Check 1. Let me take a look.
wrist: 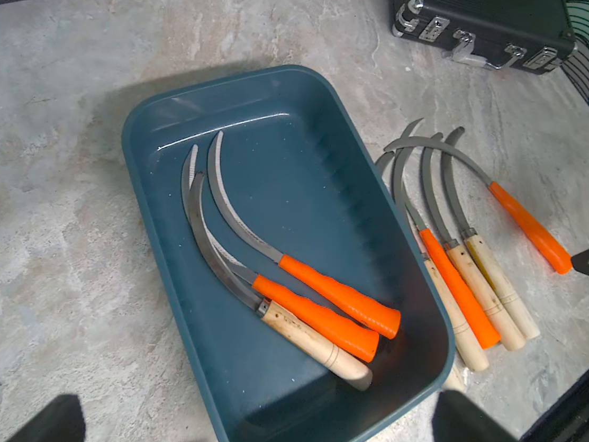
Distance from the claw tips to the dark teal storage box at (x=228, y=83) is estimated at 337 mm.
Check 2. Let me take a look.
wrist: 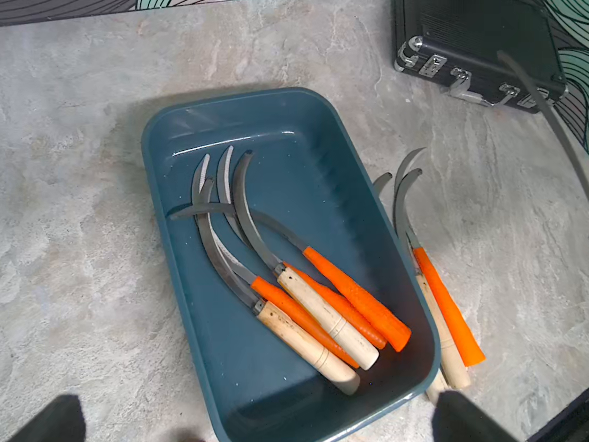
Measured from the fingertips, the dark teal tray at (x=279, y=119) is 420 mm away.
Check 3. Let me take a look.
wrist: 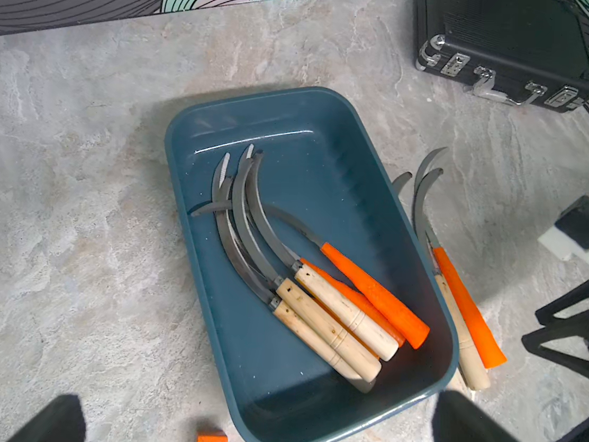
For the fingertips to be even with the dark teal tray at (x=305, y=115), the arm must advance 425 mm.
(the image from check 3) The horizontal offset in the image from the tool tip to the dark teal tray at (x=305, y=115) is 64 mm to the right.
